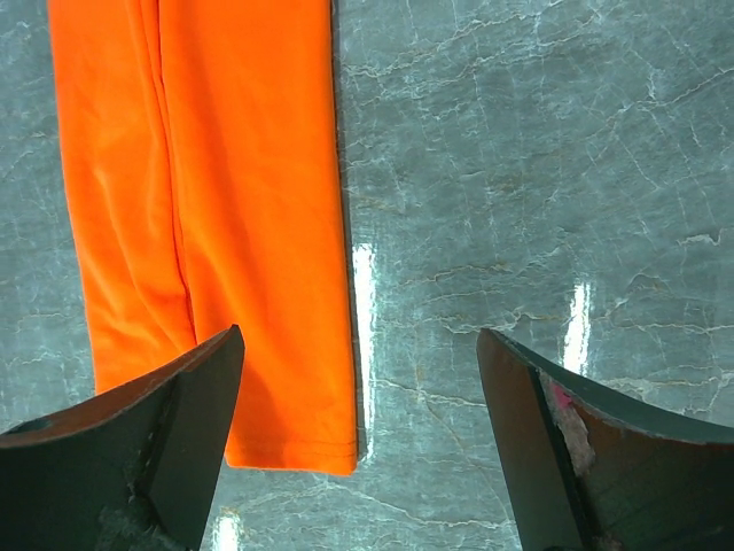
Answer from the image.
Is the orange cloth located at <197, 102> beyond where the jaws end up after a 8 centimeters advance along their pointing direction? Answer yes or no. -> yes
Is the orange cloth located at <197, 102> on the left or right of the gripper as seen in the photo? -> left
